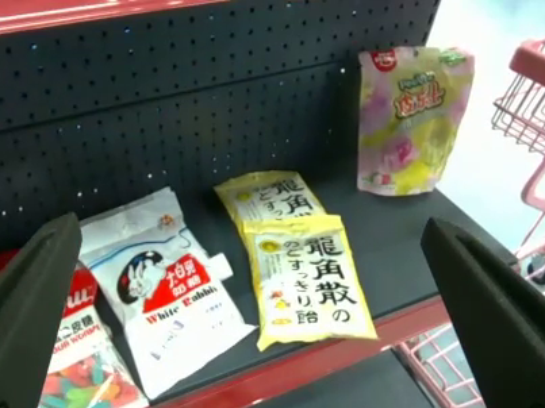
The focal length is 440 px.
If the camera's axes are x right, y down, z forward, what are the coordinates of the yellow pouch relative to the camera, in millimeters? (102, 63, 495)
